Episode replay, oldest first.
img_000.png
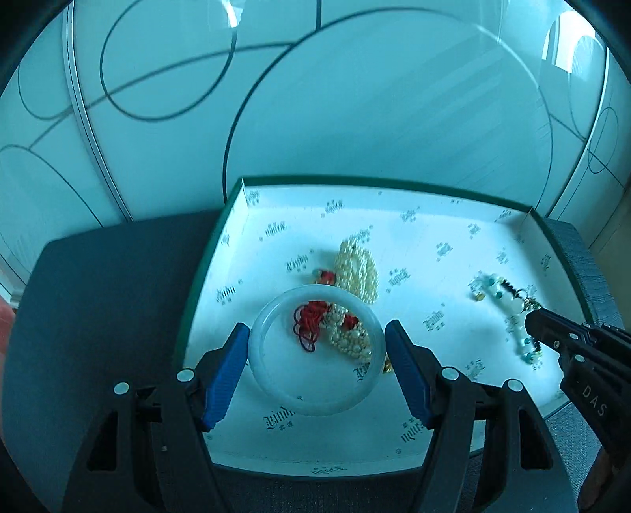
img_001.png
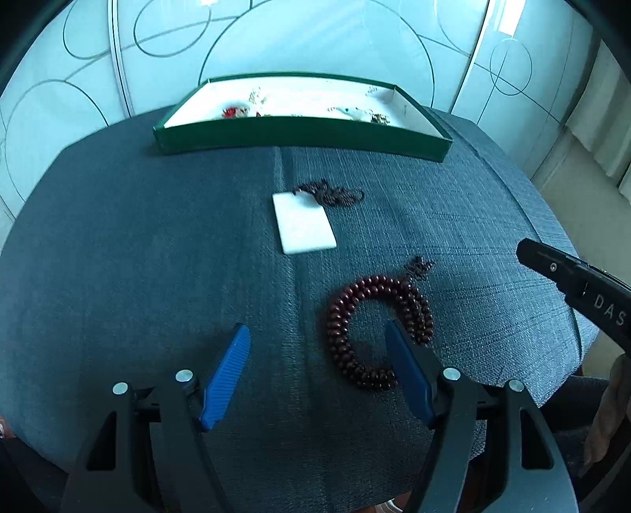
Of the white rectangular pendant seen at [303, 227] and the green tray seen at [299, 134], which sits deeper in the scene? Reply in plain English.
Measured from the camera, the farther of the white rectangular pendant seen at [303, 227] and the green tray seen at [299, 134] is the green tray.
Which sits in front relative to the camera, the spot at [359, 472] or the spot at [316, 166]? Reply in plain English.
In this photo, of the spot at [359, 472] and the spot at [316, 166], the one closer to the camera is the spot at [359, 472].
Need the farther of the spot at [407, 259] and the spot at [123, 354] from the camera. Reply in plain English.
Of the spot at [407, 259] and the spot at [123, 354], the more remote from the camera is the spot at [407, 259].
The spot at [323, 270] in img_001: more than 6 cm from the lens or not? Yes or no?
Yes
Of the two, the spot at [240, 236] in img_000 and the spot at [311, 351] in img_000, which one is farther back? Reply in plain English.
For the spot at [240, 236] in img_000 versus the spot at [311, 351] in img_000, the deeper object is the spot at [240, 236] in img_000.
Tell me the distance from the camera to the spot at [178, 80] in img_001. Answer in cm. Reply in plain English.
The spot at [178, 80] in img_001 sits 28.8 cm from the camera.
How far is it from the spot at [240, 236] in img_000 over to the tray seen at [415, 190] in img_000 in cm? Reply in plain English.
The distance from the spot at [240, 236] in img_000 to the tray seen at [415, 190] in img_000 is 15.9 cm.
